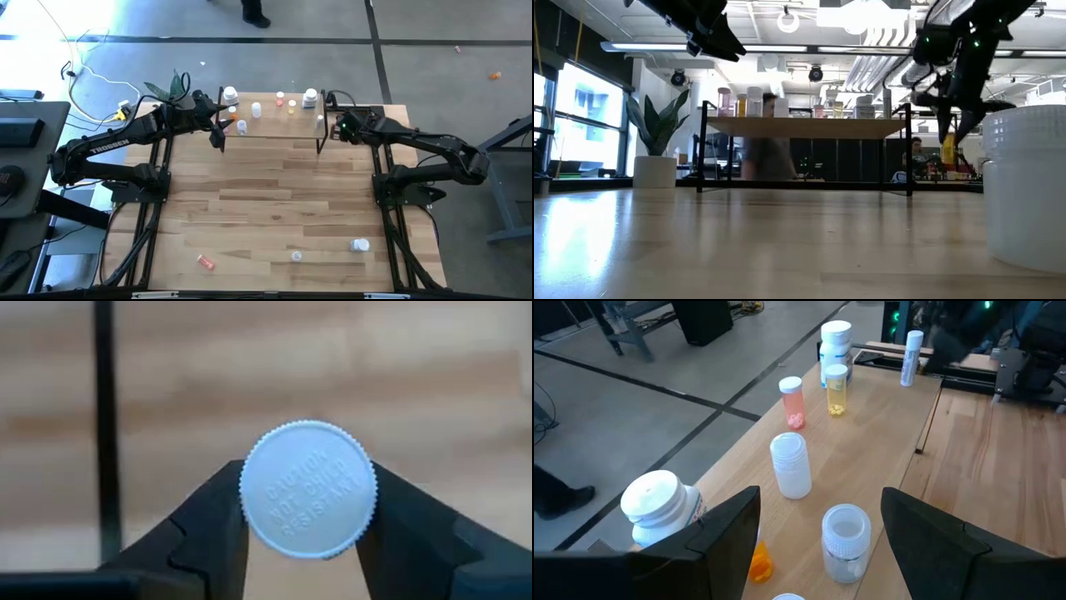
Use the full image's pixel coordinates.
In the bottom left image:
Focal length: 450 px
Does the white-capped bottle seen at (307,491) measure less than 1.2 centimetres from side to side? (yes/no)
No.

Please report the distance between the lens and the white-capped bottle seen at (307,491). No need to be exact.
About 8 centimetres.

